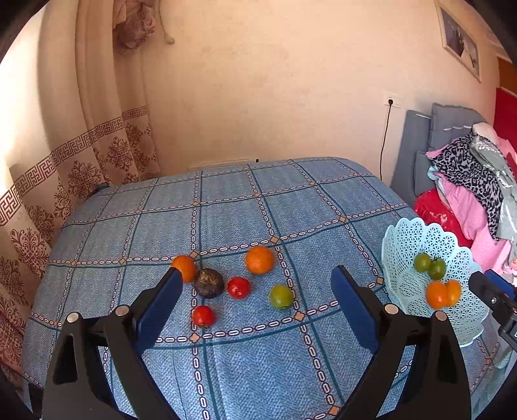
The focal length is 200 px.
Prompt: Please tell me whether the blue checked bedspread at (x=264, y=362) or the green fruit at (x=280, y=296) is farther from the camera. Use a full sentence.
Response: Of the two, the blue checked bedspread at (x=264, y=362) and the green fruit at (x=280, y=296), the farther is the green fruit.

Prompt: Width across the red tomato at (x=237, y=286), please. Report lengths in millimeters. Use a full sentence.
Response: The real width of the red tomato at (x=237, y=286) is roughly 28 mm.

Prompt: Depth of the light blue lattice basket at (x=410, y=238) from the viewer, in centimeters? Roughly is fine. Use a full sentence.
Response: The camera sees the light blue lattice basket at (x=410, y=238) at a depth of 24 cm.

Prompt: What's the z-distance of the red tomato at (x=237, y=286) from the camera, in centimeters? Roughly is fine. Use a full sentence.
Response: Looking through the camera, the red tomato at (x=237, y=286) is about 23 cm away.

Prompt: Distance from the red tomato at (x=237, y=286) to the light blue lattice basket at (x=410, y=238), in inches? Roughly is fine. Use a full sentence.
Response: The straight-line distance between the light blue lattice basket at (x=410, y=238) and the red tomato at (x=237, y=286) is 11 in.

